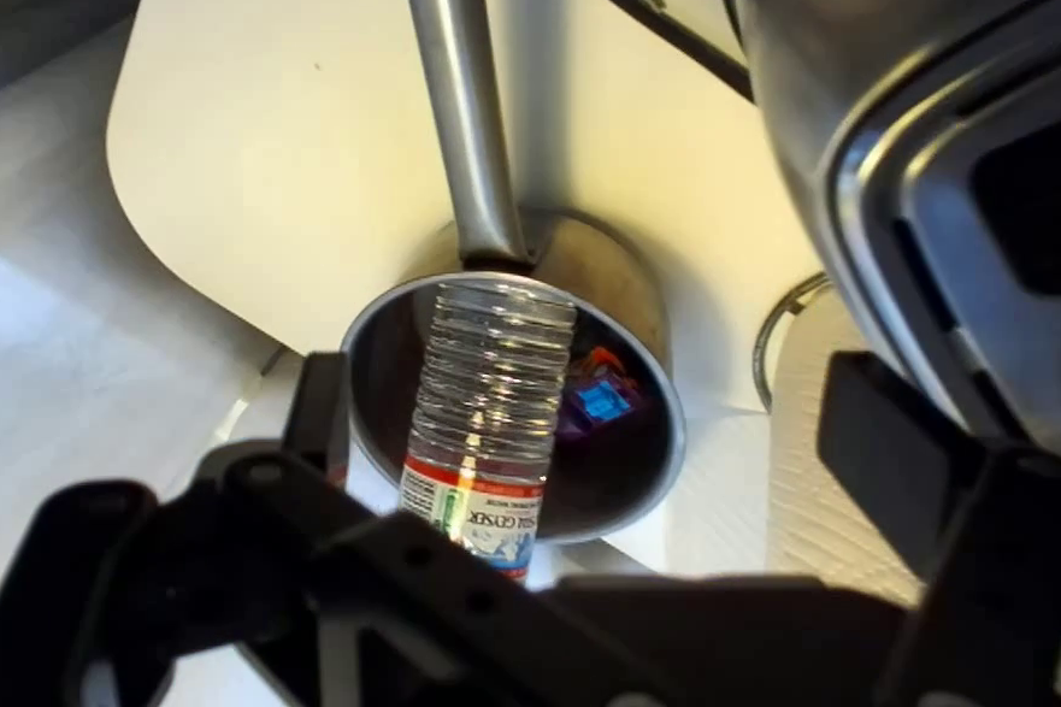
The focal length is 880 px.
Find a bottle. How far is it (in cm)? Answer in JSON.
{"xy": [499, 337], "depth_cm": 37.2}
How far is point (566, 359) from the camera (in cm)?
38.5
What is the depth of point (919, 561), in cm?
13.1
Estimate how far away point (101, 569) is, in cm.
9.6
